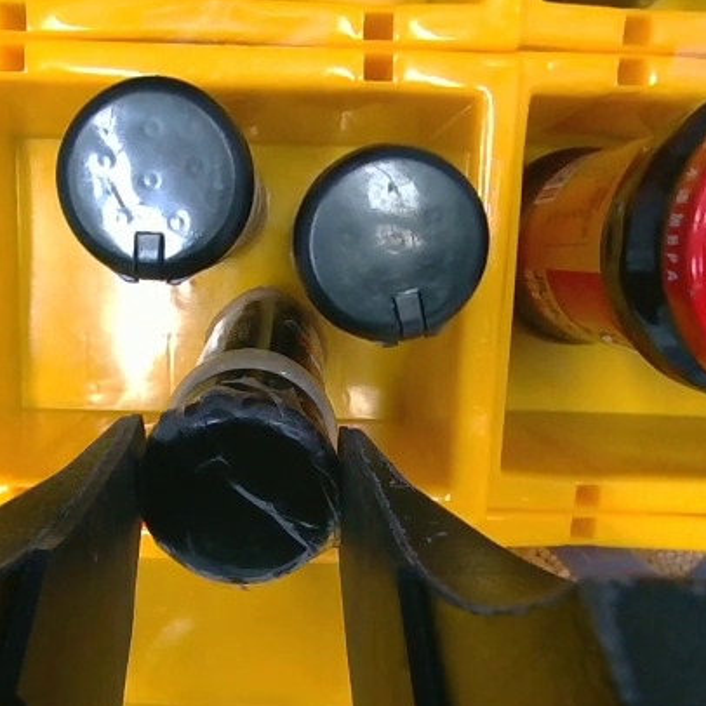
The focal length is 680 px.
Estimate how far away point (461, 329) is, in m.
0.175
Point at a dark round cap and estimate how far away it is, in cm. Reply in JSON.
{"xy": [392, 233], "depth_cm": 14.0}
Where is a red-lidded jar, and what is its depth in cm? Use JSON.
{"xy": [682, 249], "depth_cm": 12.2}
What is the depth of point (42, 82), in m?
0.167
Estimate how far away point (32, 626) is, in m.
0.074
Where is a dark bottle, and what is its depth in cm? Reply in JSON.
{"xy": [237, 477], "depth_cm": 12.9}
